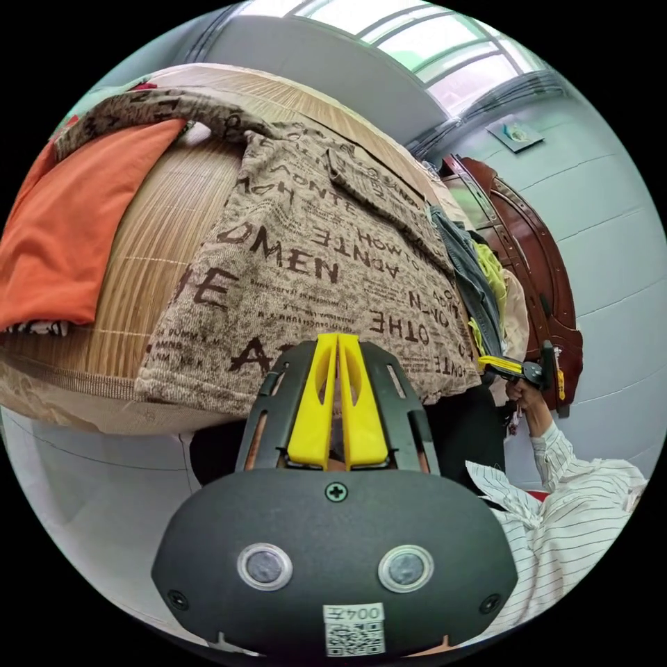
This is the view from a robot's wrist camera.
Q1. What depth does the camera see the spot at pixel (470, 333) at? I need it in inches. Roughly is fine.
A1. 22 in.

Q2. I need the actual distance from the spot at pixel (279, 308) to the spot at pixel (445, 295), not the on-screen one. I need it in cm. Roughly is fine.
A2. 45 cm.

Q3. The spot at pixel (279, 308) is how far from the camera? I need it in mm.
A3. 187 mm.

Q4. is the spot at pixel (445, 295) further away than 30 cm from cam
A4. Yep.

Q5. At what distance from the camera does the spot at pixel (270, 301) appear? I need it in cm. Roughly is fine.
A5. 18 cm.

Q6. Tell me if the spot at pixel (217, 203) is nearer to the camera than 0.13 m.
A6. Nope.

